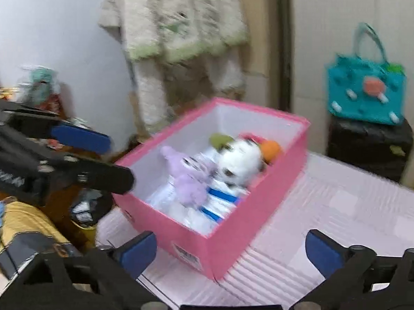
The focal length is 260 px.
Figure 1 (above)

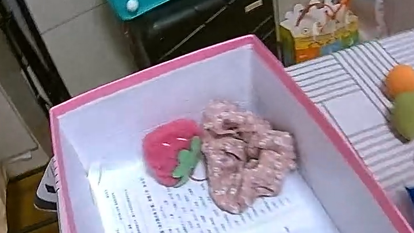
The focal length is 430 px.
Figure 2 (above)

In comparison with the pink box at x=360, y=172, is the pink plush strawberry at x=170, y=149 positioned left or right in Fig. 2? left
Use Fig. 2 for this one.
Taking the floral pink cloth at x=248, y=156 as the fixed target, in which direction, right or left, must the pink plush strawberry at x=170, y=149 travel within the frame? right
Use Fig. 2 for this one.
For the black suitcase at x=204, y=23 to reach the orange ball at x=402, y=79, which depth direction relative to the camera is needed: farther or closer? closer
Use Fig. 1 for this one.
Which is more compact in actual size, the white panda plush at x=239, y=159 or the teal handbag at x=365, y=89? white panda plush
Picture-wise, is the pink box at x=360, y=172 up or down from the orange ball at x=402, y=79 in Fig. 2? down
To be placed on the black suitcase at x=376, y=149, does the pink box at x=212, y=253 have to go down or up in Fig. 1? up
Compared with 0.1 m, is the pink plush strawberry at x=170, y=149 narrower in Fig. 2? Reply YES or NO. YES
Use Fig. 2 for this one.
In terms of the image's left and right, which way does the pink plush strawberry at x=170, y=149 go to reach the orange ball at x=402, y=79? right
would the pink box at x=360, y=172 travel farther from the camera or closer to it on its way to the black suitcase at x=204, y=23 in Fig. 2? farther
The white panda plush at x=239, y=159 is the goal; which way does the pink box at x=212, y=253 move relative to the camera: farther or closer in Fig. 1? farther
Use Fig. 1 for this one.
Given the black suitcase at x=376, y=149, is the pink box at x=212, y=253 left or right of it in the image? left
